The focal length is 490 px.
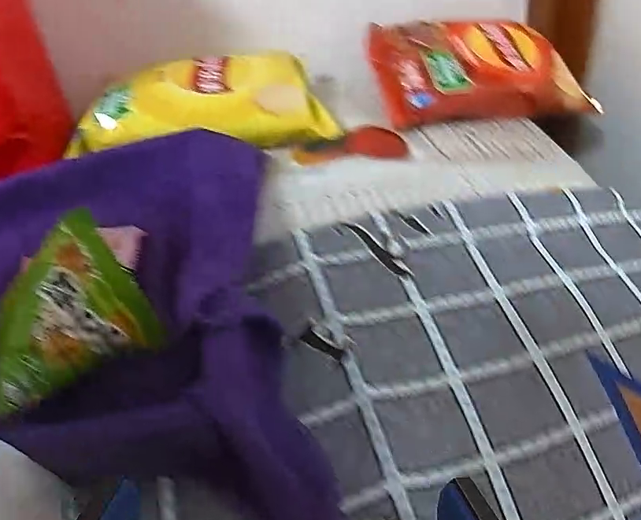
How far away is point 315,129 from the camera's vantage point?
1.080 feet

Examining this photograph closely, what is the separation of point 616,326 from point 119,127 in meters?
0.325

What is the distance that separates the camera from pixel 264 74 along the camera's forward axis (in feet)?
1.146

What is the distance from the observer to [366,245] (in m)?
0.248

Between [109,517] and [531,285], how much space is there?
21.7 cm

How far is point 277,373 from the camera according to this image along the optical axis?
0.191m

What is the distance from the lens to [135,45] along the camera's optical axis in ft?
1.229

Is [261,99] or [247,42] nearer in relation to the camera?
[261,99]

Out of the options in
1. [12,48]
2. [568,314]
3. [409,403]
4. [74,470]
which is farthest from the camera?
[12,48]

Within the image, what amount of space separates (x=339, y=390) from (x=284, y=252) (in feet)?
0.276

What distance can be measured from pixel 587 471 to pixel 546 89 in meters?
0.323

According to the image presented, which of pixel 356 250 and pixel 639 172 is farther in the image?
pixel 639 172

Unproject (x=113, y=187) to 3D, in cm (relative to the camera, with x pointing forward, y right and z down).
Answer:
(29.1, -13.1, -5.1)

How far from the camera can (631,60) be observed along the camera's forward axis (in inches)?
14.41

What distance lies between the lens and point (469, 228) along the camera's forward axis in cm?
25.7

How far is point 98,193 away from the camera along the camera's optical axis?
29.1 cm

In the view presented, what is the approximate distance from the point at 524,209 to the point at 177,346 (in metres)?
0.207

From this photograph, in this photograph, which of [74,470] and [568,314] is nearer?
[74,470]

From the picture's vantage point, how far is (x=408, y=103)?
0.355 meters

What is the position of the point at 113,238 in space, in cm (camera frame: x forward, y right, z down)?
(23.6, -10.6, -1.4)

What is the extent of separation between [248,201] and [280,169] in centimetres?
7.4

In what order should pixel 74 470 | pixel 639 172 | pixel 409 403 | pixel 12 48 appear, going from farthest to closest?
pixel 639 172 → pixel 12 48 → pixel 409 403 → pixel 74 470

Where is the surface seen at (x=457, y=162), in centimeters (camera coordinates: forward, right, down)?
(33.0, 9.6, -7.1)
